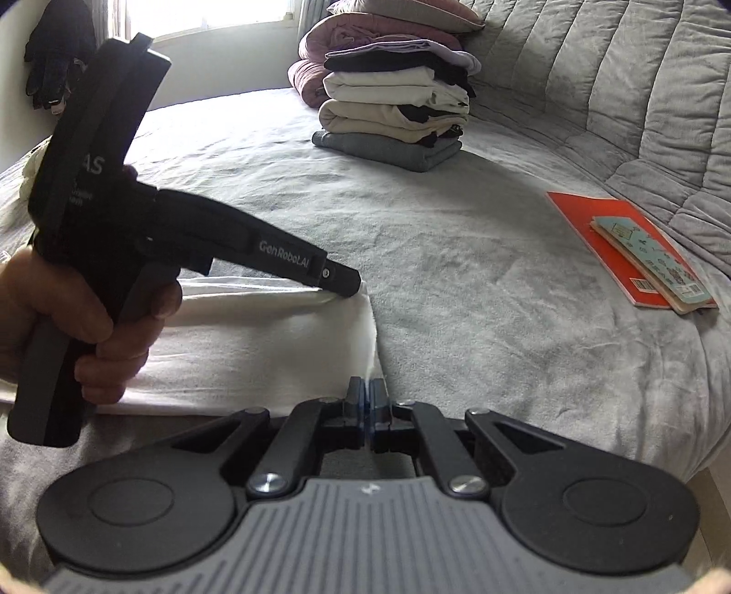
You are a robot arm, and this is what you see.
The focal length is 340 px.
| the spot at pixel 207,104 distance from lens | 41.2 inches |
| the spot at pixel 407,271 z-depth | 10.1 inches |
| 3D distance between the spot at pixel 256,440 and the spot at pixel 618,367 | 8.7 inches |
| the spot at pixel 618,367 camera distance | 7.1 inches |
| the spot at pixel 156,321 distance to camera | 5.6 inches |
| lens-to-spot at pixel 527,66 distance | 24.4 inches |
